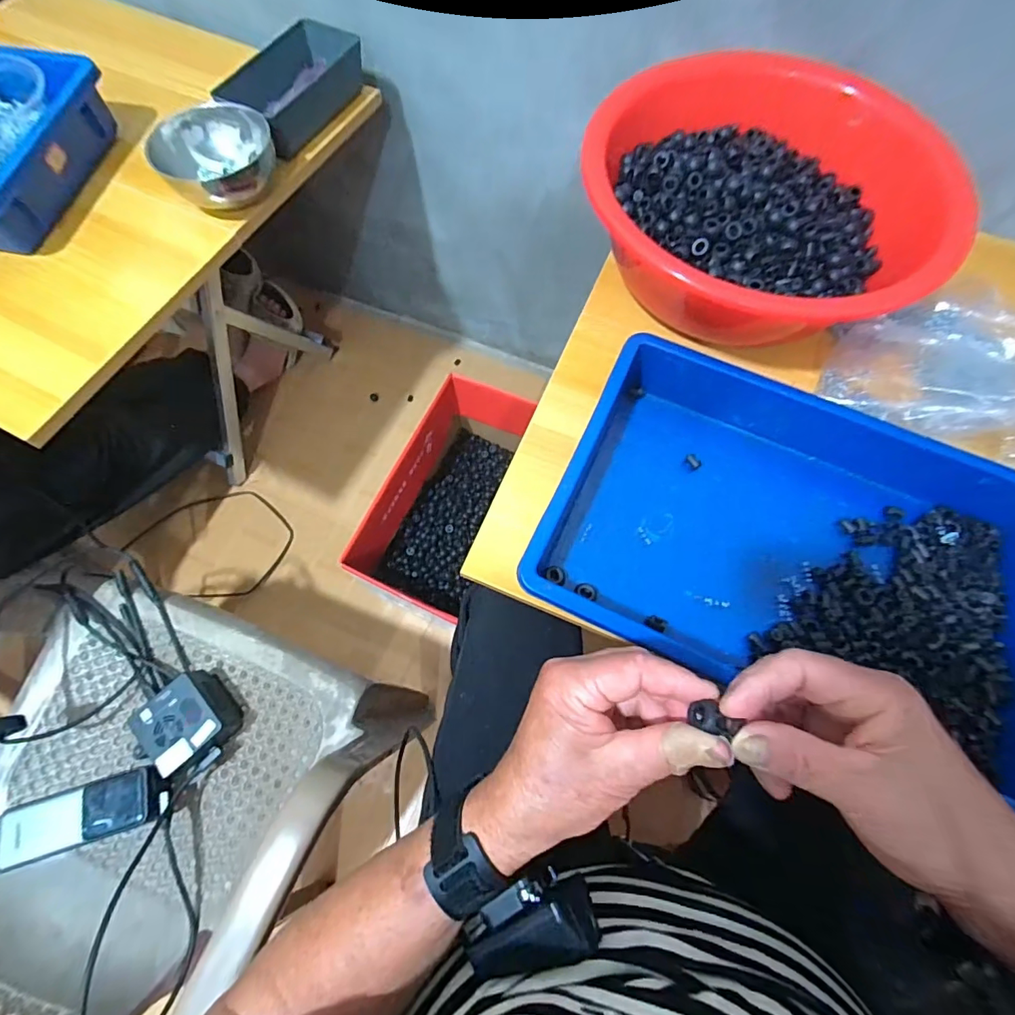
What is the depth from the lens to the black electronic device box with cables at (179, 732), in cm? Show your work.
Opposite edges: (141, 754), (229, 689)
Real size parallel to the image plane ~ 11.8 cm
Size in pixels = sqrt((229 - 141)**2 + (754 - 689)**2) = 109 px
Focal length ~ 480 px
Depth = focal length * real size / size in pixels = 480 * 11.8 / 109 = 52.0 cm
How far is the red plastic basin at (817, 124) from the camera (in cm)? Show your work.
Opposite edges: (585, 192), (978, 195)
Real size parallel to the image plane ~ 39.9 cm
Size in pixels = sqrt((978 - 585)**2 + (195 - 192)**2) = 393 px
Depth = focal length * real size / size in pixels = 480 * 39.9 / 393 = 48.7 cm
